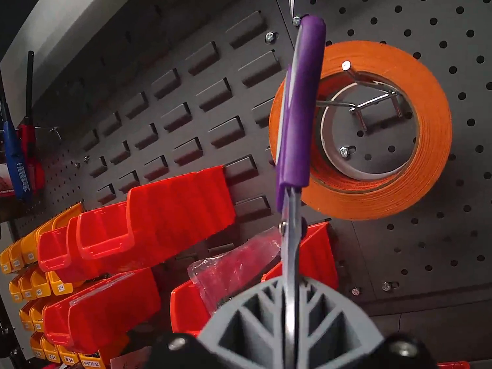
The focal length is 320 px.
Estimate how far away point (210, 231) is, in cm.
36.0
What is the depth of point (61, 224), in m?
0.518
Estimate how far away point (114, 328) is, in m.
0.425
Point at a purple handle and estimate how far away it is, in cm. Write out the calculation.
Position in the image: (307, 60)
Edges: (290, 186), (310, 15)
Size in pixels = sqrt((310 - 290)^2 + (186 - 15)^2) = 172 px
True size: about 7.0 cm
Depth = focal length * true size / size in pixels = 320 * 7.0 / 172 = 13.0 cm
